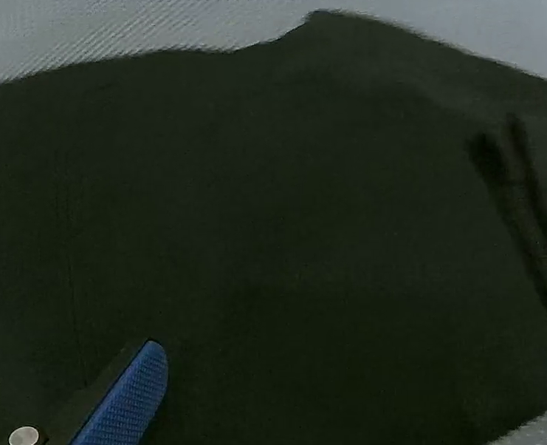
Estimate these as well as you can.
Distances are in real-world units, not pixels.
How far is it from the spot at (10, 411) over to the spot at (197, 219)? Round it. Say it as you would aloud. ten centimetres
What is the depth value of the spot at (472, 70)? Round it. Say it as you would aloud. twenty-five centimetres
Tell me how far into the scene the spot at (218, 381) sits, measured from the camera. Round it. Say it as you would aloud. fourteen centimetres
